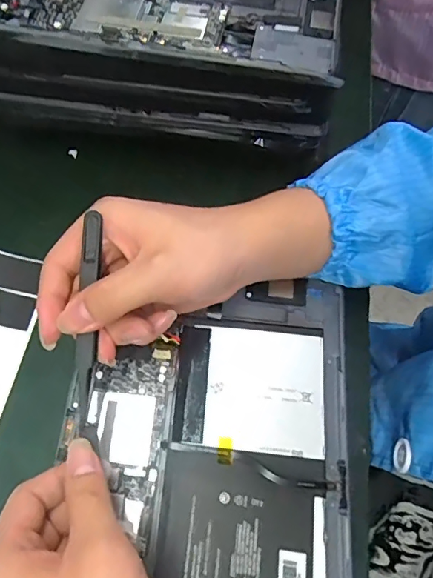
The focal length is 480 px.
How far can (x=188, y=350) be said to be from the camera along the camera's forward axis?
0.313 m

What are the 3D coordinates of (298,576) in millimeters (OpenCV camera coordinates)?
(43, 150, 271)

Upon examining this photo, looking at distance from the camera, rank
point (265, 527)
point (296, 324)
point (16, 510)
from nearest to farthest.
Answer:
1. point (16, 510)
2. point (265, 527)
3. point (296, 324)

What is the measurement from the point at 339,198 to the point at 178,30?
147 mm

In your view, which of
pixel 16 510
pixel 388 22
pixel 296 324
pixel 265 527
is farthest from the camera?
pixel 388 22

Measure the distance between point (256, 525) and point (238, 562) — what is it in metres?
0.021

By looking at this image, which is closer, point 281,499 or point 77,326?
point 77,326

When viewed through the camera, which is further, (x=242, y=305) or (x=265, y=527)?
(x=242, y=305)

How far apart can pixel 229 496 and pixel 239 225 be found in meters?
0.153

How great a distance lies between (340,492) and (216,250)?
156 millimetres

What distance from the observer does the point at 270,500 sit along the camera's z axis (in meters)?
0.283

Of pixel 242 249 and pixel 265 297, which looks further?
pixel 265 297

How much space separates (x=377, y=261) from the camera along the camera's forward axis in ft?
1.011

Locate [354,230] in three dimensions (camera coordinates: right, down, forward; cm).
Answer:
(8.3, -3.6, 29.4)

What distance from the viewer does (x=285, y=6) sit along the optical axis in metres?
0.311

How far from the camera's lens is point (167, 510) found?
280 mm

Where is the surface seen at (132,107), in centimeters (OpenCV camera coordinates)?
(-6.0, -13.0, 33.5)

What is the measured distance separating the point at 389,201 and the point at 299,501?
0.180 metres

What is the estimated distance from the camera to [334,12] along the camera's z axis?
1.008ft

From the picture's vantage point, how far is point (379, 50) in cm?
62.8

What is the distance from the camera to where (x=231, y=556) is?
27.3cm

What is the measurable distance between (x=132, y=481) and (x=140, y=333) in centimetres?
9.0

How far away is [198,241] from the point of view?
0.812 feet
